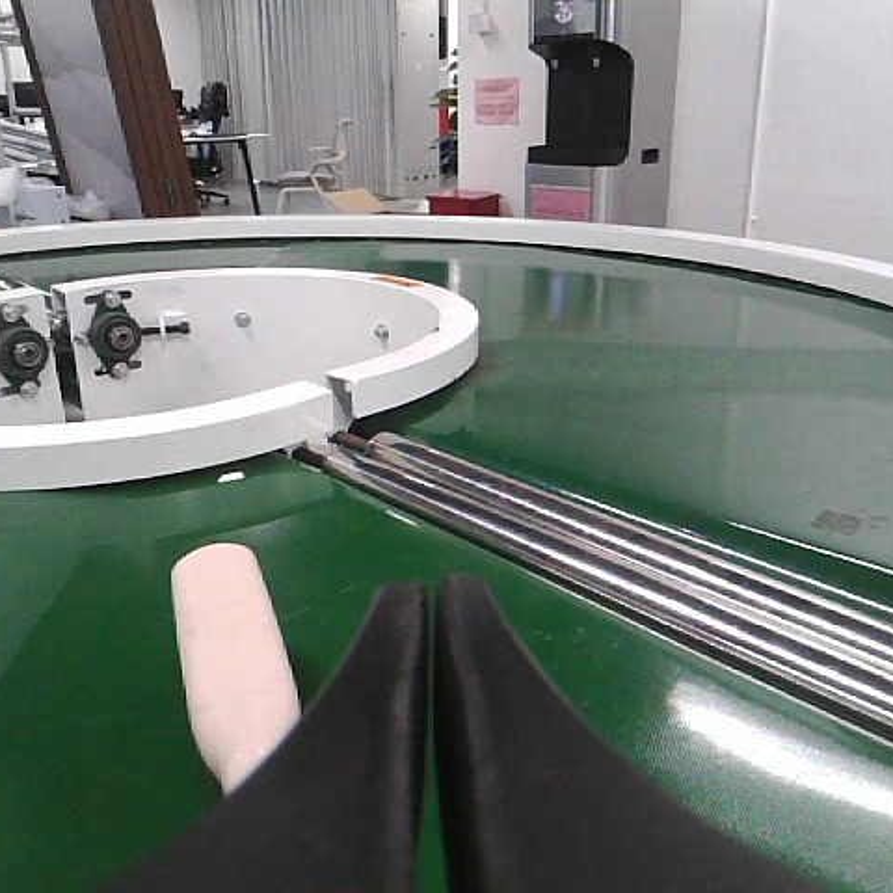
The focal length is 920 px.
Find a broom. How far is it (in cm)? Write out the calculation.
Position in the image: (233, 663)
Edge pixels: (183, 677), (286, 652)
Apparent span = √((286 − 183)² + (677 − 652)²) = 106 px
True span ≈ 3.8 cm
Depth = focal length × true span ÷ apparent span = 920 × 3.8 ÷ 106 = 33.0 cm
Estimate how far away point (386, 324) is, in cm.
107.7
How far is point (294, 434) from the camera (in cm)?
68.1
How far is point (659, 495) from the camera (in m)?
0.61
